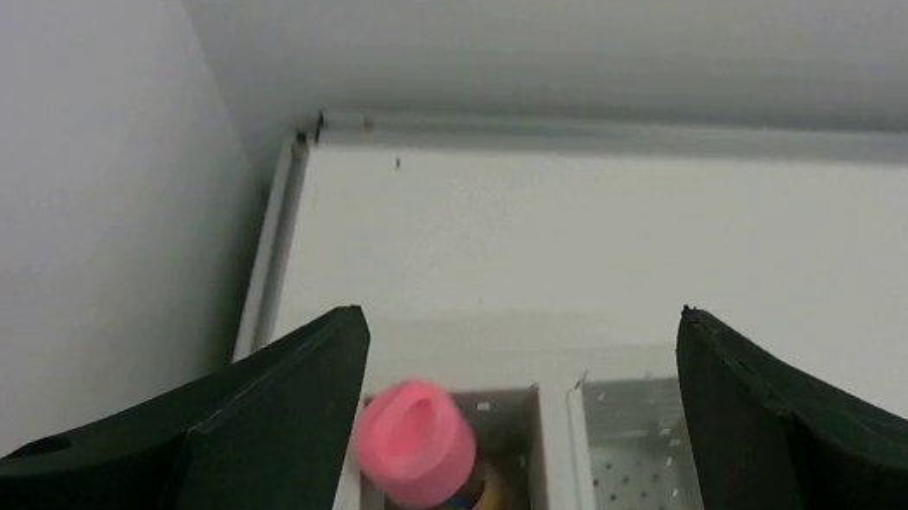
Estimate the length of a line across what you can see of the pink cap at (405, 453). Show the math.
Actual size ≈ 4.1 cm
Edge pixels: (375, 484), (455, 405)
Size in pixels = sqrt((455 - 375)^2 + (484 - 405)^2) = 112 px
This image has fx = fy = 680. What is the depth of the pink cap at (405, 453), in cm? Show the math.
Depth = focal length * actual size / size in pixels = 680 * 4.1 / 112 = 24.9 cm
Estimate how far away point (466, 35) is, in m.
0.524
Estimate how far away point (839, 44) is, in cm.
53.9
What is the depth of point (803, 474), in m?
0.079
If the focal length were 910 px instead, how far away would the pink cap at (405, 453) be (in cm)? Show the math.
Depth = focal length * actual size / size in pixels = 910 * 4.1 / 112 = 33.3 cm
